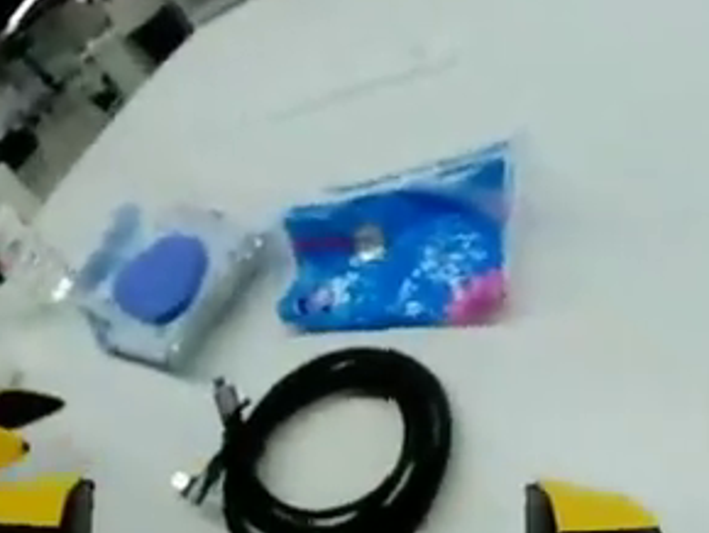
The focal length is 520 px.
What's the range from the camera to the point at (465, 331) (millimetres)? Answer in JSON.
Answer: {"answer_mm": 223}
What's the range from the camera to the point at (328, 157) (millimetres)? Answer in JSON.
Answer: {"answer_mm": 380}
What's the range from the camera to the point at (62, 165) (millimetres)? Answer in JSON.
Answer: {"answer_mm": 4148}
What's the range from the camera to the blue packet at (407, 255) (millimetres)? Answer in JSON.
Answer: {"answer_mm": 260}
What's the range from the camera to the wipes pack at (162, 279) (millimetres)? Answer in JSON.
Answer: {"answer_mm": 362}
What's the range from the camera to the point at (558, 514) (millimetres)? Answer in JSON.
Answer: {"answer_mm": 89}
